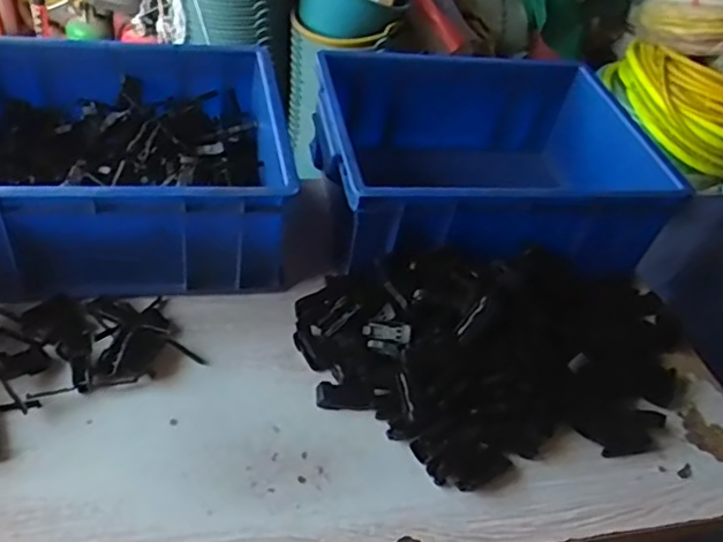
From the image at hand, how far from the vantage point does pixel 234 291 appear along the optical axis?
63.3 cm

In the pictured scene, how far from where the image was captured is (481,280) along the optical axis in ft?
1.946

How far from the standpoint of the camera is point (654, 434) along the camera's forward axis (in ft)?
1.957

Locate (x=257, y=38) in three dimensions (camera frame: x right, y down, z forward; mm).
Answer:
(-257, -575, 1637)

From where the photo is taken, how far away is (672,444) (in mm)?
594

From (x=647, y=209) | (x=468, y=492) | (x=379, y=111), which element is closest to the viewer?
(x=468, y=492)

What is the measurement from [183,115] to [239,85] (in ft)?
0.239

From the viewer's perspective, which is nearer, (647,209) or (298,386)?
(298,386)

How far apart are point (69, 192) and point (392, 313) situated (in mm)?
294

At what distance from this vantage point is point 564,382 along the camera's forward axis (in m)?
0.596

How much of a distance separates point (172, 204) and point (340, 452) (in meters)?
0.246

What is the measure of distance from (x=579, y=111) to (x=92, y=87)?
21.99 inches

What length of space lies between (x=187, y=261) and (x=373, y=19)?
1.204 m

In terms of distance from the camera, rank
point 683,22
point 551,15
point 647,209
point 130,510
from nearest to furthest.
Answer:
point 130,510
point 647,209
point 683,22
point 551,15

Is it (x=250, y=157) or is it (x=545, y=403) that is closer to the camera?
(x=545, y=403)

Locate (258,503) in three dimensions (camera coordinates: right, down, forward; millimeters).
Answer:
(-77, 174, 495)

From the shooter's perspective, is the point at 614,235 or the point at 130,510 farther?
the point at 614,235

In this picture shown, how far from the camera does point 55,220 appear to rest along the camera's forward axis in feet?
1.756

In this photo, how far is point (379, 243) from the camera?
632mm

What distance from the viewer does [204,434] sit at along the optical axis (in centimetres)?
52.7

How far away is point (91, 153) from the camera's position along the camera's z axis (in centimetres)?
72.7

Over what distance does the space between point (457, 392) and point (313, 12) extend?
1340 millimetres

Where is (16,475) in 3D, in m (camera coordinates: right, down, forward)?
(-0.254, 0.151, 0.476)
